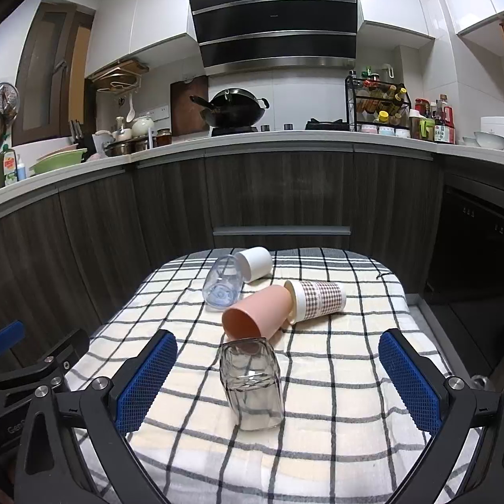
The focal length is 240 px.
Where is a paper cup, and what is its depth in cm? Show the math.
Pixel: (312, 299)
Opposite edges: (314, 281), (318, 316)
Size in the image = sqrt((318 - 314)^2 + (316 - 281)^2) = 35 px
True size ≈ 5.6 cm
Distance = focal length * true size / size in the image = 240 * 5.6 / 35 = 38.4 cm
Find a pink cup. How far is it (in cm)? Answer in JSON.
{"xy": [261, 313], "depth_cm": 32.6}
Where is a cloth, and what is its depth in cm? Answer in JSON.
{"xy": [347, 440], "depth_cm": 20.3}
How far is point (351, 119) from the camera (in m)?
1.195
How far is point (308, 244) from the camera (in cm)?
101.9
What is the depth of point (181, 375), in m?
0.292
